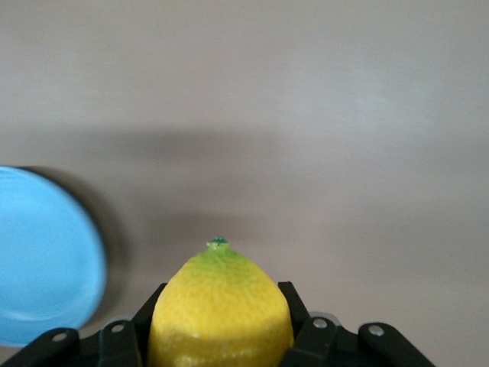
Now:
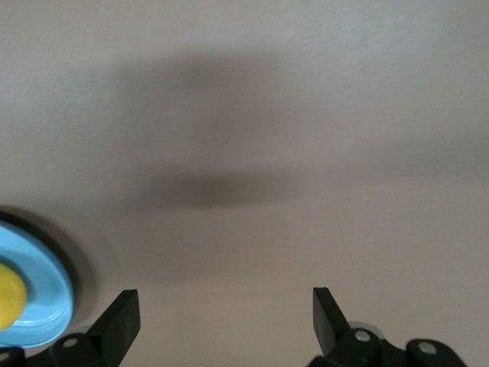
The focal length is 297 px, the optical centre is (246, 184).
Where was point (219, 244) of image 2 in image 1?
[282, 244]
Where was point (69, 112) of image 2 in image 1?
[163, 79]
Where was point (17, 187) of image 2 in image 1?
[77, 149]
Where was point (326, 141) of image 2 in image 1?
[413, 149]
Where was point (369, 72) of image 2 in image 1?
[463, 88]
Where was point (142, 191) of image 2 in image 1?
[215, 173]
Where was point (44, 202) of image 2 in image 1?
[102, 170]
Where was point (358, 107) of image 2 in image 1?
[448, 120]
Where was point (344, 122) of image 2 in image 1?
[433, 132]
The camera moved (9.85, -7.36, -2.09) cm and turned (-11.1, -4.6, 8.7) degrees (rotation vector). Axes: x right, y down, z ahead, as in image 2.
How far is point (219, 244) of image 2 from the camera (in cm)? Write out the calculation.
In image 1: (282, 244)
Lens distortion: small
Without the rotation = (282, 244) rotated by (11.1, 4.6, -8.7) degrees = (310, 178)
Disparity in x = 310 - 219 = 91 px
Pixels from centre = 310 - 246 = 64 px
Depth = (focal length * move right - pixels from centre * move ahead) / disparity = (297 * 9.85 - 64 * (-2.09)) / 91 = (2925.45 - (-133.76)) / 91 = 3059.21 / 91 = 33.6 cm
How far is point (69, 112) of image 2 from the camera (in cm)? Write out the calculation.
In image 1: (163, 79)
Lens distortion: small
Without the rotation = (163, 79) rotated by (11.1, 4.6, -8.7) degrees = (162, 26)
Disparity in x = 162 - 69 = 93 px
Pixels from centre = 162 - 246 = -84 px
Depth = (focal length * move right - pixels from centre * move ahead) / disparity = (297 * 9.85 - (-84) * (-2.09)) / 93 = (2925.45 - 175.56) / 93 = 2749.89 / 93 = 29.6 cm
